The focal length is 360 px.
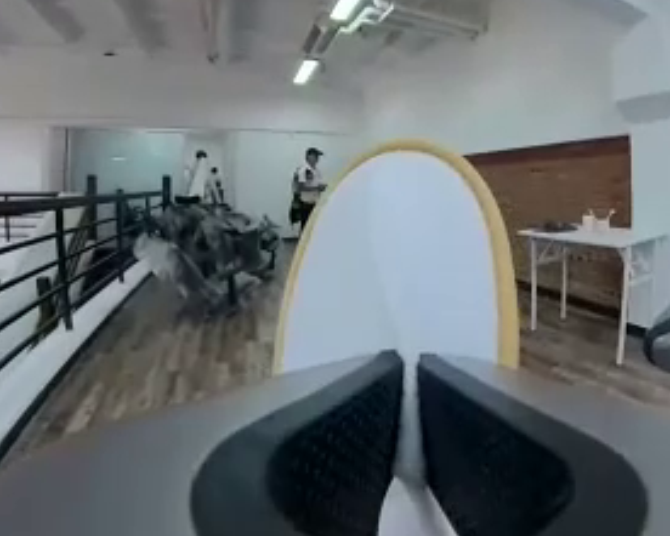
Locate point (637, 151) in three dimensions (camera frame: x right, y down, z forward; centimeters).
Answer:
(196.6, -68.0, 179.8)

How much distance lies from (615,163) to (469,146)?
1811mm

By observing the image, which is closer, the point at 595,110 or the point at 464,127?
the point at 595,110

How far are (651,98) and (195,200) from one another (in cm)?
507.5

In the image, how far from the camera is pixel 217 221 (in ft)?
12.787

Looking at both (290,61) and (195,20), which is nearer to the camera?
(195,20)

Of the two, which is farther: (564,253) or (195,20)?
(195,20)

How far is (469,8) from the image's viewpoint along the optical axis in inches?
125.00

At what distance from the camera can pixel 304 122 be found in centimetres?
554.4

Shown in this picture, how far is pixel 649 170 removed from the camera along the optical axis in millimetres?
1751

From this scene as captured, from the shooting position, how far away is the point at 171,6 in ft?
13.002

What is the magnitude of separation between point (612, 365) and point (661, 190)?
1.142m

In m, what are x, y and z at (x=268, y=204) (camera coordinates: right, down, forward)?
(-1.040, -0.945, 5.617)

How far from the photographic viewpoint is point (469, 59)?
3418mm

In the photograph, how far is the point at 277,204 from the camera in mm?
5651

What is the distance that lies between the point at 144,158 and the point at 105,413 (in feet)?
15.868

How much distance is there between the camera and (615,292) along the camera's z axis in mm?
2343
